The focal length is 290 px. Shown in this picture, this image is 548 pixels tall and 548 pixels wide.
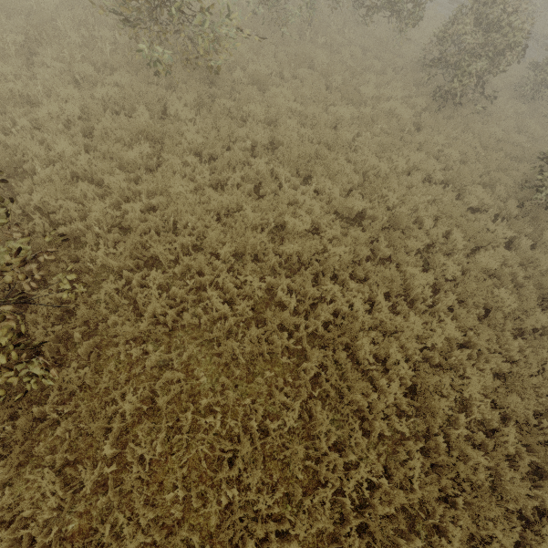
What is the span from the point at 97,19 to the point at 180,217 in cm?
834

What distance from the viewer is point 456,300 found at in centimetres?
707

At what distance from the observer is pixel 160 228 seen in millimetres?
6464

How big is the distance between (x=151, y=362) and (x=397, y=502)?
474 centimetres

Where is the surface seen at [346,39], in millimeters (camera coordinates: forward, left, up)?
(12712, -3258, 10454)

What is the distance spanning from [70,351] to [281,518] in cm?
449

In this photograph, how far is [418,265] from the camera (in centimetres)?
747

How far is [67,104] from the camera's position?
7110 millimetres

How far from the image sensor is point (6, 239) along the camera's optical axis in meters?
5.61

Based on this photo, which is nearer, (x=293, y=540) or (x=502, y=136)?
(x=293, y=540)

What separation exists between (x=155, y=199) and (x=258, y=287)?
312 centimetres

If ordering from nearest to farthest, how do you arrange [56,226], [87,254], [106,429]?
1. [106,429]
2. [87,254]
3. [56,226]

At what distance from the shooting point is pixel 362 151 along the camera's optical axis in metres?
9.28

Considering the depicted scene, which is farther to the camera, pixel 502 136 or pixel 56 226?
pixel 502 136

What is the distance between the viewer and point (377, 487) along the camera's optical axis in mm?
5122

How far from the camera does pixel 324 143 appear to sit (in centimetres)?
916

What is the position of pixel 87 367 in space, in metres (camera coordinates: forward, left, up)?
(4.72, 2.94, -1.48)

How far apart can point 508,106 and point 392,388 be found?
1517 cm

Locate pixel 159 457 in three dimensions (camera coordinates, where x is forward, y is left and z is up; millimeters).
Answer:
(4780, 1836, -2930)

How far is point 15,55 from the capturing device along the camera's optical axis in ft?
25.4

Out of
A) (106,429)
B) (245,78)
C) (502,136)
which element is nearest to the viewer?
(106,429)

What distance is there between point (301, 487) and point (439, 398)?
321 centimetres

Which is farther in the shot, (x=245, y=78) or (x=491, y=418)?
(x=245, y=78)
